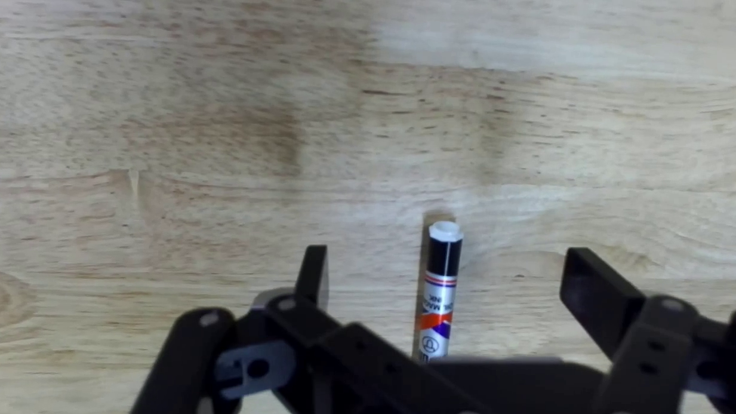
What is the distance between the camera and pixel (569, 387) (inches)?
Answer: 3.5 in
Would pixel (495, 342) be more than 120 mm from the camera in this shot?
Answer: yes
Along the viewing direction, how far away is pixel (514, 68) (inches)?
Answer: 7.5 in
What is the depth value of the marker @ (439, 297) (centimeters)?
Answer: 21.2 cm
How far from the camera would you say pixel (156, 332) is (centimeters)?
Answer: 22.3 cm
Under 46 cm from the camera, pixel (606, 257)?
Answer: yes
